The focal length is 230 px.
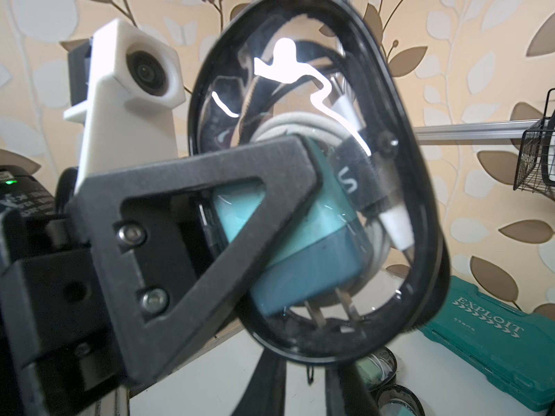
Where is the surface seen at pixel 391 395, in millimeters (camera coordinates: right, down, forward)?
(189, 289, 376)

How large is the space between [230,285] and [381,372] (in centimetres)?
47.7

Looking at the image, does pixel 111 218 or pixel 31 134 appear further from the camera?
pixel 31 134

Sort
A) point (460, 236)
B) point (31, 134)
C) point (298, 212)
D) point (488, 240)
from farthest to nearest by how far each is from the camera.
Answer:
point (460, 236), point (488, 240), point (31, 134), point (298, 212)

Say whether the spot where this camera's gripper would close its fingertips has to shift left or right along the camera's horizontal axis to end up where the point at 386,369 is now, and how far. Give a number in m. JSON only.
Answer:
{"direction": "right", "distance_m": 0.192}

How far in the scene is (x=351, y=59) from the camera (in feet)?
0.220

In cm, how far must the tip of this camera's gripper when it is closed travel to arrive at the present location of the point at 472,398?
50.4

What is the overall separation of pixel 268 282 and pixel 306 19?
0.260 ft

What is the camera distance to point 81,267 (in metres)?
0.086

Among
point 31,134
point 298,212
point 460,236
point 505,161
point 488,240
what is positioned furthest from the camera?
point 460,236

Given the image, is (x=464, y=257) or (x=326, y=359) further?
(x=464, y=257)

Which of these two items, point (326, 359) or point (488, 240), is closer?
point (326, 359)

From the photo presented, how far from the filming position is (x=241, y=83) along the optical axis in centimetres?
8.5

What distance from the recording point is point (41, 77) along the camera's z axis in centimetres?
40.6

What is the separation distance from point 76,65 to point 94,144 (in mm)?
54

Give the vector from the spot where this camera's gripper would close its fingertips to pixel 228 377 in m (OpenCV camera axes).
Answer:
(-0.111, 0.281, 0.410)

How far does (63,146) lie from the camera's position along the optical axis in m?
0.434

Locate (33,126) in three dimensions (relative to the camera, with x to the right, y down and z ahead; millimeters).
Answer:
(-389, -123, 413)

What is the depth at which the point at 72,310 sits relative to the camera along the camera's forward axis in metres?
0.082

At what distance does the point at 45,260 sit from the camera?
0.080 metres

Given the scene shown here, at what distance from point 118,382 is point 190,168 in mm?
75

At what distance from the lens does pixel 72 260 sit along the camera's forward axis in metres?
0.085

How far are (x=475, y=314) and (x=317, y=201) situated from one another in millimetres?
607

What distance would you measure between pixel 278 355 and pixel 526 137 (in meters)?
0.480

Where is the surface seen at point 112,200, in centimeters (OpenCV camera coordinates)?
(-5.4, -0.2, 8.2)

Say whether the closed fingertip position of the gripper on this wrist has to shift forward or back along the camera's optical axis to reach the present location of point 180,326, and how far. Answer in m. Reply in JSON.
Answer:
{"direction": "back", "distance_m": 0.020}

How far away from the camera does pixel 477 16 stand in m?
0.433
